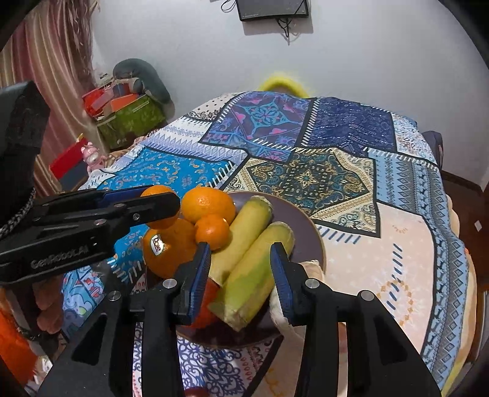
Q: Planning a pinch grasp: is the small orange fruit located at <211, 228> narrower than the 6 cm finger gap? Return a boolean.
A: true
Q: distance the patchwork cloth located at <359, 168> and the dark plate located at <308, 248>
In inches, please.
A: About 7.4 in apart.
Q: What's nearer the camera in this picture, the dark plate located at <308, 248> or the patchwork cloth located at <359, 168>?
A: The nearer one is the dark plate.
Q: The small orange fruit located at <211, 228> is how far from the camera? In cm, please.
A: The camera is 17.0 cm from the small orange fruit located at <211, 228>.
